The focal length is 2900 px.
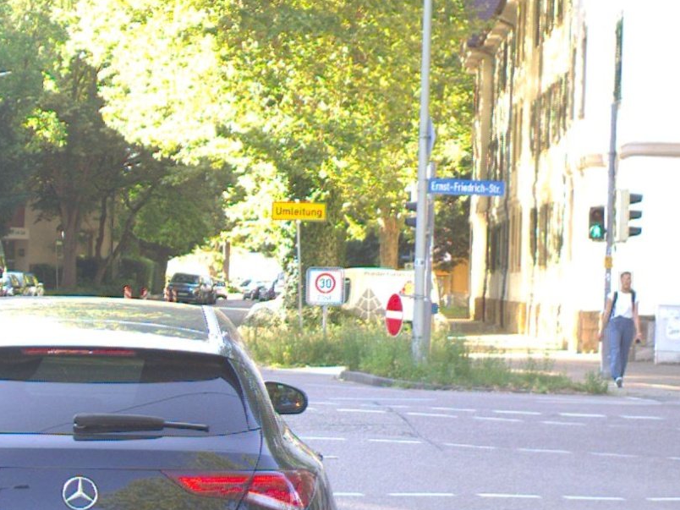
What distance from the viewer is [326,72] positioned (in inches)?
2318

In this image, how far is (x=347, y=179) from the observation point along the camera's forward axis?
197 feet

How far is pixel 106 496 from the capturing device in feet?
28.7

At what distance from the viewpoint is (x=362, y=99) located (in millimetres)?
58622

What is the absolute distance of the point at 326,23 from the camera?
5454cm

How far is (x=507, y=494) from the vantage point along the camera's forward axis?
1998 centimetres

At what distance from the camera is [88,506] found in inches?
345

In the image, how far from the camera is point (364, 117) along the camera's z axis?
183 feet

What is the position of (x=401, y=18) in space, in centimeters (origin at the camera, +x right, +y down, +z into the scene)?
(123, -474, 5859)

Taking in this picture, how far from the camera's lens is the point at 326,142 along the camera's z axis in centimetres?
5551
